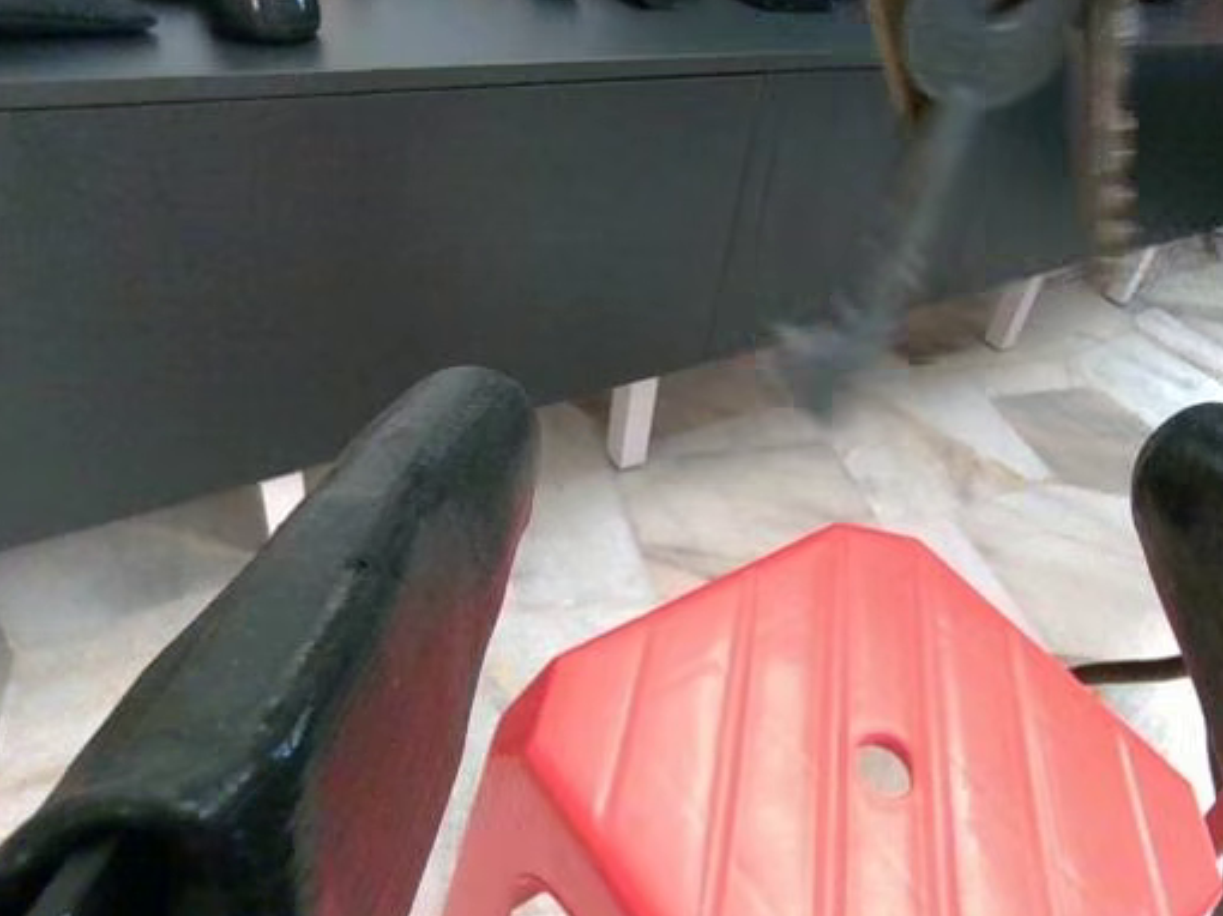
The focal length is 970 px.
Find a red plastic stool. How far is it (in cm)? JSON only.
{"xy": [684, 785], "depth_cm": 43.4}
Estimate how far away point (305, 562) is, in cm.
6.6
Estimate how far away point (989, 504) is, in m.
1.355
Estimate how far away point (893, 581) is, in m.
0.564
